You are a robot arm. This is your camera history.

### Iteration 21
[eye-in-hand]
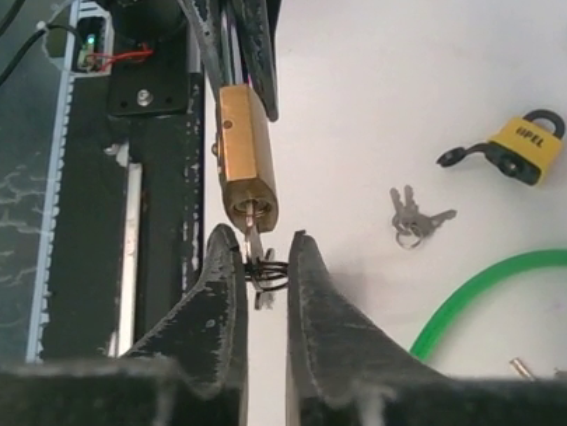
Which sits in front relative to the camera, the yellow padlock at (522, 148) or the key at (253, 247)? the key

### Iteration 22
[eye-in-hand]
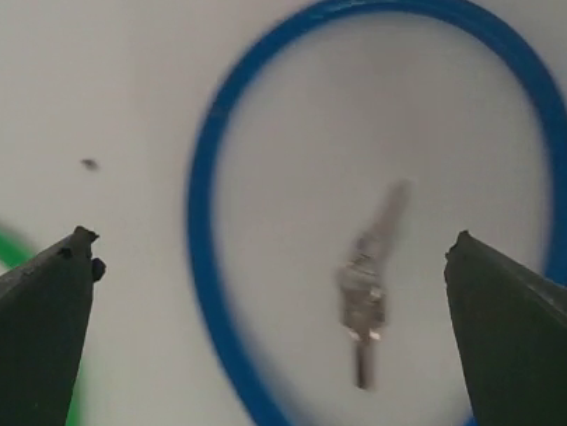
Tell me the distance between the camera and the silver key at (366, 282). 25.9 centimeters
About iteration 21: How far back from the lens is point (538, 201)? 46.8 centimeters
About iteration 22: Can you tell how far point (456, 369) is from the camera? 24.0 centimeters
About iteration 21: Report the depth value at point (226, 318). 9.3 centimeters
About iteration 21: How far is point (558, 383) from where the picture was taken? 3.5 centimeters
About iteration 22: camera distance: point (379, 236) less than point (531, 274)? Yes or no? no
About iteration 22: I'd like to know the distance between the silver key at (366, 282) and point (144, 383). 11.7 centimeters
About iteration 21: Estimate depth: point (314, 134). 50.5 centimeters
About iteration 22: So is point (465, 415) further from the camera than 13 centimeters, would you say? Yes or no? yes
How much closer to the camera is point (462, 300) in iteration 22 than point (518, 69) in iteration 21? 37.6 centimeters
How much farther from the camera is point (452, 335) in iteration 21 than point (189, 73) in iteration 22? 11.6 centimeters
